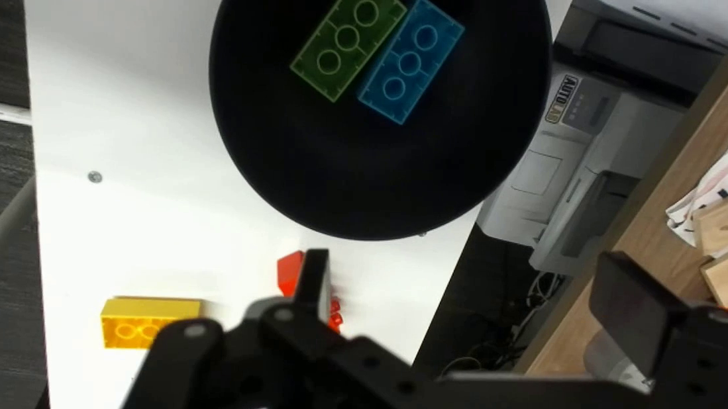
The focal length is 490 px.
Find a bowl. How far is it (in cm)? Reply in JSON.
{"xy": [383, 178], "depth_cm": 31.4}
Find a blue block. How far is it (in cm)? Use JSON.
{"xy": [413, 62], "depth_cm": 27.4}
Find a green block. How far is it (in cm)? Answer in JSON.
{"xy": [346, 47], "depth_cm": 26.5}
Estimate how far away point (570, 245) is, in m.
1.072
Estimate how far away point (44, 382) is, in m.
1.424
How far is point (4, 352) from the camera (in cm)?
134.1
